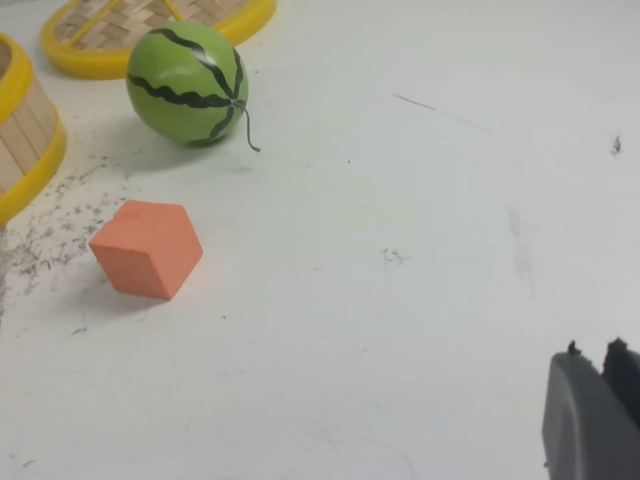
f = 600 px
nearest pick (the spot at [251, 250], the spot at [138, 369])	The spot at [138, 369].
the spot at [596, 409] vs the spot at [145, 167] closest	The spot at [596, 409].
the spot at [193, 215] distance from lens	0.370m.
the spot at [99, 166] depth estimate	0.430m.
depth at the spot at [187, 427]	0.261m.
point-to-point distance the spot at [99, 166]–the spot at [193, 215]	0.103m.
true distance the spot at [251, 250] to the spot at [145, 167]	0.127m.
